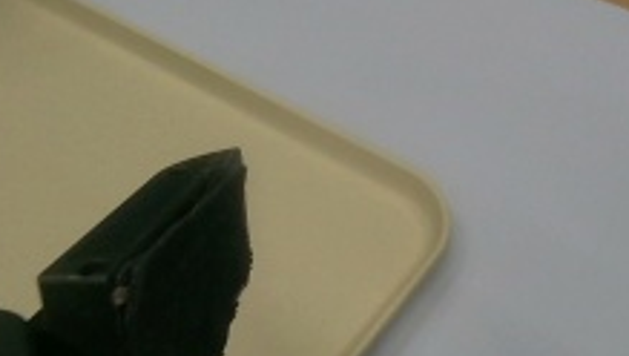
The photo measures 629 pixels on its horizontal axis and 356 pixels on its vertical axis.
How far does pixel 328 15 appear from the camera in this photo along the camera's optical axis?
0.372 metres

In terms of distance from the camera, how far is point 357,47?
34.8 cm

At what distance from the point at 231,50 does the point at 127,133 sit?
0.266 ft

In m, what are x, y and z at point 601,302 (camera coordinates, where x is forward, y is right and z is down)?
(0.223, 0.108, 0.048)

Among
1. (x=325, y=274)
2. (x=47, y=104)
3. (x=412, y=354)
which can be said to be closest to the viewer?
(x=412, y=354)

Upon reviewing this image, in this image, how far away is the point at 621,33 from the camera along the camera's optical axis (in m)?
0.363

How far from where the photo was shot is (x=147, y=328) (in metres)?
0.073

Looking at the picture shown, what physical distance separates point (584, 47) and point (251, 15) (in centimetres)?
19.8

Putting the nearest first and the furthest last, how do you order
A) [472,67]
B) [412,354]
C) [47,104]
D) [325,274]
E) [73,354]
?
[73,354] → [412,354] → [325,274] → [47,104] → [472,67]

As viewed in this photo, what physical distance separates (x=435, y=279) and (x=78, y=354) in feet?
0.581

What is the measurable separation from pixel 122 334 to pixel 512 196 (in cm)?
22.0

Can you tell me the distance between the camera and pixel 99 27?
0.346m

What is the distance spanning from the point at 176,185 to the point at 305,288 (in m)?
0.150

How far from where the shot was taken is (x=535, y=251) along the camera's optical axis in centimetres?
24.1

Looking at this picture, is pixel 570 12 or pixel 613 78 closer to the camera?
pixel 613 78

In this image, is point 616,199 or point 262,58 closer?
point 616,199

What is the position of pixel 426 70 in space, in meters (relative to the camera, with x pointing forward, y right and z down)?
(0.332, 0.061, -0.058)

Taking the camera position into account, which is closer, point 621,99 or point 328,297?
point 328,297

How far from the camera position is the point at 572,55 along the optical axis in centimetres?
34.4

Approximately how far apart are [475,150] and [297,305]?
11.5cm

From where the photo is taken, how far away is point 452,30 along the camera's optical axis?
363 mm

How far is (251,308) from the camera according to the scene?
225 millimetres

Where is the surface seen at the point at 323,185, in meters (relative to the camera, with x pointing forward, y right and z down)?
(0.267, 0.005, 0.003)
